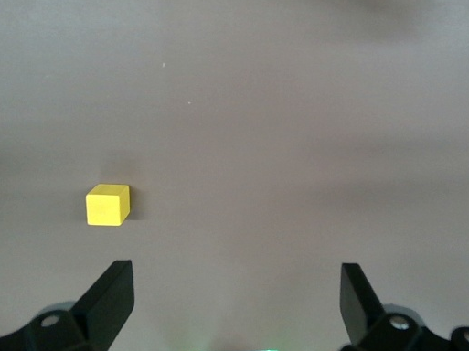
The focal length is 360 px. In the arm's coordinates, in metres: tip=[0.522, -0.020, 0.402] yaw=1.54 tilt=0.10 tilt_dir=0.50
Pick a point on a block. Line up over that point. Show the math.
Block: at (106, 204)
Spot straight below the gripper: (241, 129)
Offset right in the picture ≈ -0.204 m
Offset up in the picture ≈ -0.101 m
Picture right, in the arm's axes = (cos(yaw), sin(yaw)) = (cos(1.54), sin(1.54)) = (0.031, 1.000)
Picture up, in the arm's axes = (-sin(yaw), cos(yaw)) = (-1.000, 0.031)
Move = offset right × picture right + offset up × picture up = -0.204 × (0.031, 1.000) + (-0.101) × (-1.000, 0.031) = (0.095, -0.207) m
Target = tip + move = (0.522, -0.020) + (0.095, -0.207) = (0.617, -0.227) m
Length of the move = √(0.095² + (-0.207)²) = 0.228 m
Lined up before moving (within 0.02 m)? 0.228 ≥ 0.02, so no
